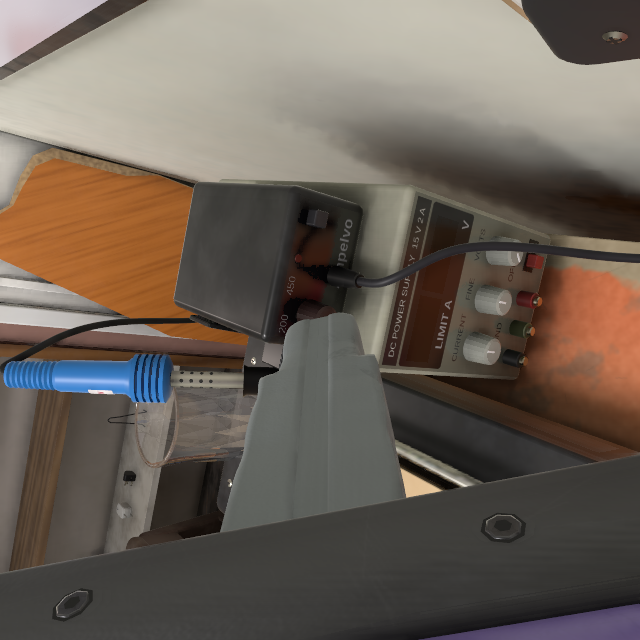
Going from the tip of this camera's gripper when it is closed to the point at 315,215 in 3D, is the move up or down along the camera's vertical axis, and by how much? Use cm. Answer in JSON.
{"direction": "up", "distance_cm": 6.1}

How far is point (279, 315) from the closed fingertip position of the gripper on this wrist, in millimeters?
112

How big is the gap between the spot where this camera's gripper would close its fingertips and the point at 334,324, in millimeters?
18

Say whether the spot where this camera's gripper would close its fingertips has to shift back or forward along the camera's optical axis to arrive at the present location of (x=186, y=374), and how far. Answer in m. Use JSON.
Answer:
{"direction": "forward", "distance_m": 0.120}

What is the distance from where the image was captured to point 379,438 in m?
0.11

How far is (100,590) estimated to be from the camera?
0.232 ft

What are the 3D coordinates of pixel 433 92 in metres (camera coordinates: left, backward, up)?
(-0.065, -0.338, 0.130)

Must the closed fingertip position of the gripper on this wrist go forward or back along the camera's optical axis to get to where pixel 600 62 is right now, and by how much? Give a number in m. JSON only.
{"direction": "back", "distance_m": 0.044}

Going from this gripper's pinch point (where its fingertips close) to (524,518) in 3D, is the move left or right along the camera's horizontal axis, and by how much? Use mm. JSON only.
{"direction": "right", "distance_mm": 20}

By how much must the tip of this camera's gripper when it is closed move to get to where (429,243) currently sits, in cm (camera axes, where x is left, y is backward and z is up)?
(-5.5, -12.7, 5.0)

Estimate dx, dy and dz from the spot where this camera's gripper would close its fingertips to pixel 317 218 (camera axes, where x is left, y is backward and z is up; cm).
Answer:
(0.4, -10.2, 5.9)

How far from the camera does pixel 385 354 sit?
30.8 centimetres

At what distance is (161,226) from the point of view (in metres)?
1.08

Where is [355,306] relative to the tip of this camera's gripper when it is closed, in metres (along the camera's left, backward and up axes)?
(-0.016, -0.132, 0.017)

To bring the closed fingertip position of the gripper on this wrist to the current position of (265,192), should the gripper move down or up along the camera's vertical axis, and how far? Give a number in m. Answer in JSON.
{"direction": "up", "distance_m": 0.076}

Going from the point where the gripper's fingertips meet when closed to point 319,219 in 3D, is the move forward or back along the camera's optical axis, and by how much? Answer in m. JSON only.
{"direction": "forward", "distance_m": 0.103}

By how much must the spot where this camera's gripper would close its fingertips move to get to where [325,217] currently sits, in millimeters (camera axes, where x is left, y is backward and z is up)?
(0, -105, 60)
